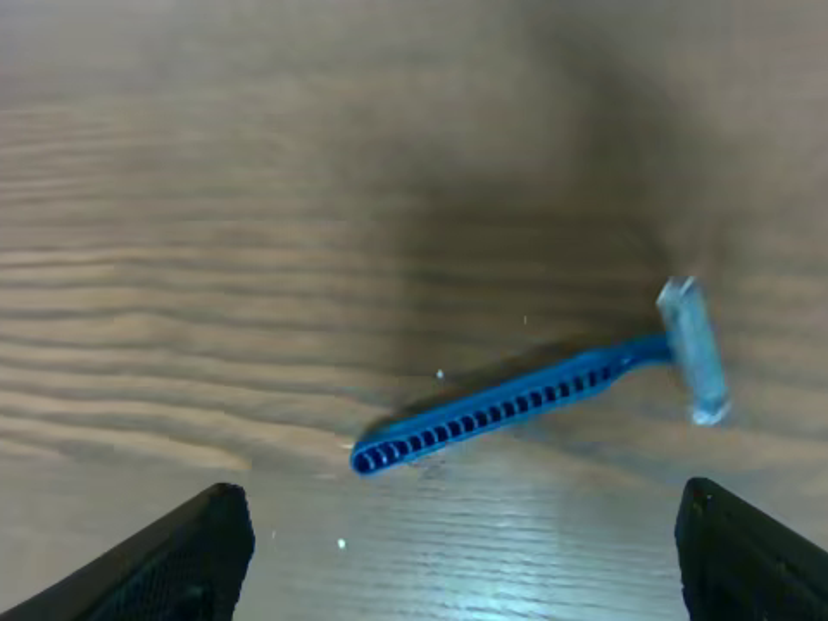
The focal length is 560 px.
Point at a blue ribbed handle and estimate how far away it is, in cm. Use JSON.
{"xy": [577, 378], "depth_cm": 17.1}
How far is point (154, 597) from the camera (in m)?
0.067
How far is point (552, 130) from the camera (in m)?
0.188
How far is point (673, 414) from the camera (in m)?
0.170
